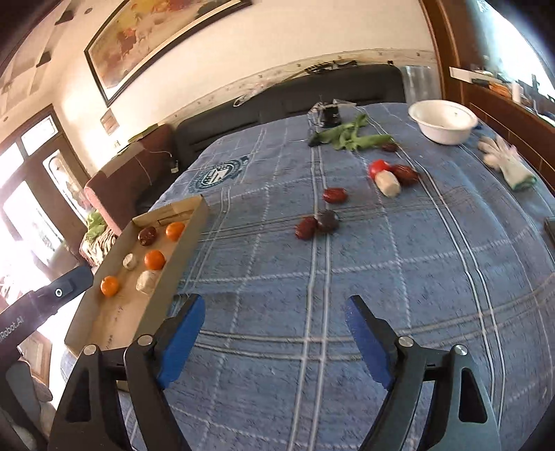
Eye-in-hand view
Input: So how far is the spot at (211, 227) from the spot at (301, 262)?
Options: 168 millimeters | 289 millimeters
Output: 168 millimeters
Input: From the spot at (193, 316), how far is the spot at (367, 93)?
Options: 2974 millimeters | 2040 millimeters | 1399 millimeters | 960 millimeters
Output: 1399 millimeters
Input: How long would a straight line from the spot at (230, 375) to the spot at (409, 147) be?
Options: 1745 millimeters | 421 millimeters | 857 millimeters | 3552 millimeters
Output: 421 millimeters
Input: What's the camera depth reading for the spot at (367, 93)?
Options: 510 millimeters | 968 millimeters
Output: 968 millimeters
